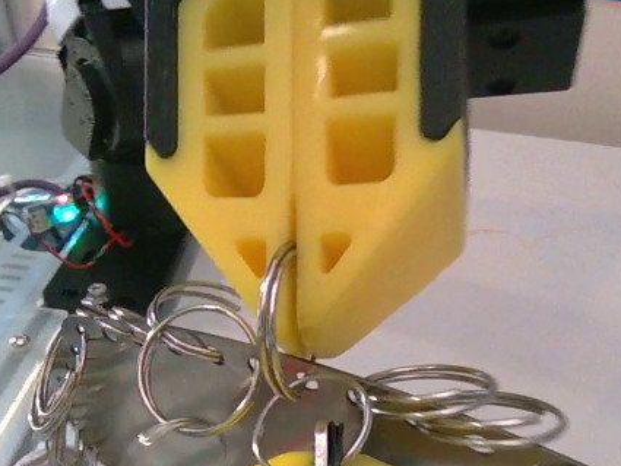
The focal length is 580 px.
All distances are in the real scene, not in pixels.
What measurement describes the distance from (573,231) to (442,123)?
436 mm

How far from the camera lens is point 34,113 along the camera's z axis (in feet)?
1.815

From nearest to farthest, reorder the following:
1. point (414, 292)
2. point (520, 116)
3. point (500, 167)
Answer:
1. point (414, 292)
2. point (500, 167)
3. point (520, 116)

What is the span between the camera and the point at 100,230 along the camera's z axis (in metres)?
0.395

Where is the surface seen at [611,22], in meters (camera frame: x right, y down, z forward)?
(0.316, -0.220, 0.609)

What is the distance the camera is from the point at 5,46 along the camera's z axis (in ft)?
2.152

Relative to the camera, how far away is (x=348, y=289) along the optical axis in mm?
84

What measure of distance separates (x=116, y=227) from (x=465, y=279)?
9.63 inches

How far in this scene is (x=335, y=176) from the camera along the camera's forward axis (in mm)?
90

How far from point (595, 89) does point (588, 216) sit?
0.757 feet

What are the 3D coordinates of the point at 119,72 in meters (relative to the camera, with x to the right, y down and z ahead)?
(-0.102, -0.085, 0.314)

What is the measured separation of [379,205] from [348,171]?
0.011 m

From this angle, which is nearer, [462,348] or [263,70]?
[263,70]

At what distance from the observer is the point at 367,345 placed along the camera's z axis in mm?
343

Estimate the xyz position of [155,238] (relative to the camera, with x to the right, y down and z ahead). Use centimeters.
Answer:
(-10.6, 0.4, 39.7)

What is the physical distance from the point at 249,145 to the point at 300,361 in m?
0.035

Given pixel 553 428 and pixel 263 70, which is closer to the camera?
pixel 263 70

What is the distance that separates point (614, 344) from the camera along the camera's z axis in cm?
36.3

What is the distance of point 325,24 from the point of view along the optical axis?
9.0 cm

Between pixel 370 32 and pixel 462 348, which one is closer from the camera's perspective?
pixel 370 32

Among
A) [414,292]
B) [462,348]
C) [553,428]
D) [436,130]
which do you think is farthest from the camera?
[462,348]

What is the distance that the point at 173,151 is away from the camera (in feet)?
0.306

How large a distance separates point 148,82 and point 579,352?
0.339 metres
